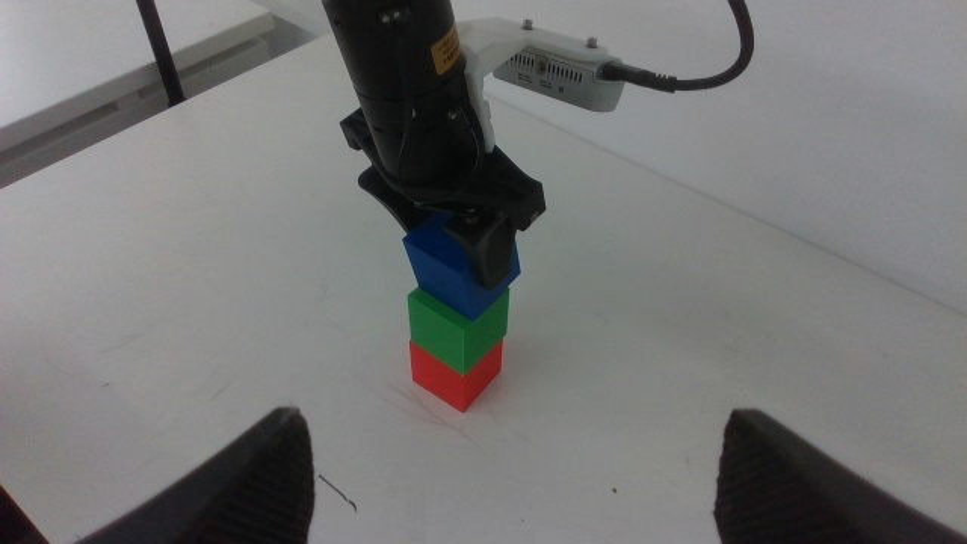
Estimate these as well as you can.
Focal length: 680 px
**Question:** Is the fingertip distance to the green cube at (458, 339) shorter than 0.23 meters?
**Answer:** No

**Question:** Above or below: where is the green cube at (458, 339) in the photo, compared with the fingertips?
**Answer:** Above

